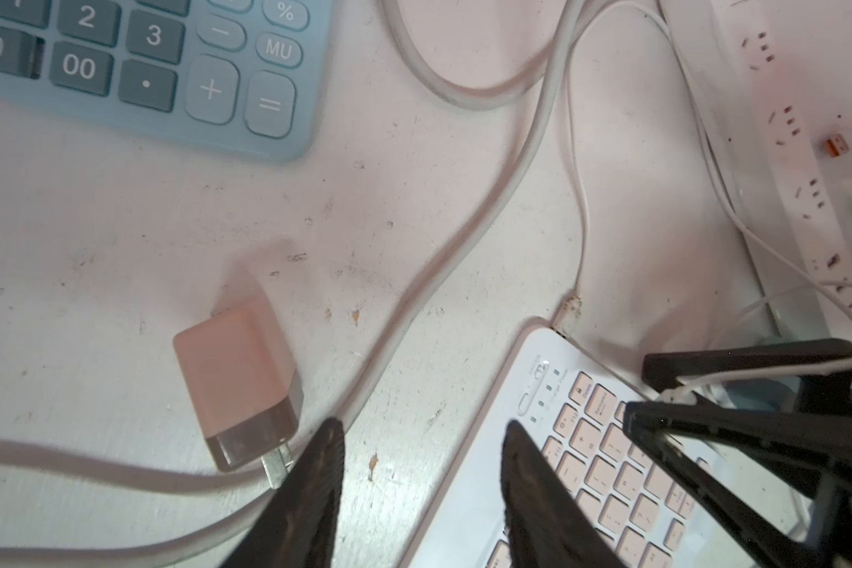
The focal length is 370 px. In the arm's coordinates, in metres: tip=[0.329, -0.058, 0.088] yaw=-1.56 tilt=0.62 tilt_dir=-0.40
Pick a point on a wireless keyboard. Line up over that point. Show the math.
Wireless keyboard: pixel (554, 390)
Spot straight below the gripper: (374, 369)
Gap right in the image ≈ 0.092 m
Gap up in the image ≈ -0.017 m
Image right, in the arm's axes = (cos(yaw), sin(yaw)) = (cos(-1.56), sin(-1.56)) = (0.011, -1.000)
Image up, in the arm's axes = (-sin(yaw), cos(yaw)) = (1.000, 0.011)
Move = gap right × image right + gap up × image up = 0.092 × (0.011, -1.000) + (-0.017) × (1.000, 0.011) = (-0.016, -0.092) m
Goal = tip + move = (0.329, -0.058) + (-0.016, -0.092) = (0.313, -0.150) m
Length of the move = √((-0.016)² + (-0.092)²) = 0.093 m
Already lined up (within 0.02 m)? 0.093 ≥ 0.02, so no
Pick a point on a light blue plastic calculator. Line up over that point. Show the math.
Light blue plastic calculator: pixel (147, 17)
Spot straight below the gripper: (374, 369)
Gap right in the image ≈ -0.087 m
Gap up in the image ≈ 0.126 m
Image right, in the arm's axes = (cos(yaw), sin(yaw)) = (cos(-1.56), sin(-1.56)) = (0.011, -1.000)
Image up, in the arm's axes = (-sin(yaw), cos(yaw)) = (1.000, 0.011)
Move = gap right × image right + gap up × image up = -0.087 × (0.011, -1.000) + 0.126 × (1.000, 0.011) = (0.125, 0.088) m
Goal = tip + move = (0.329, -0.058) + (0.125, 0.088) = (0.454, 0.030) m
Length of the move = √(0.125² + 0.088²) = 0.153 m
Already lined up (within 0.02 m)? 0.153 ≥ 0.02, so no
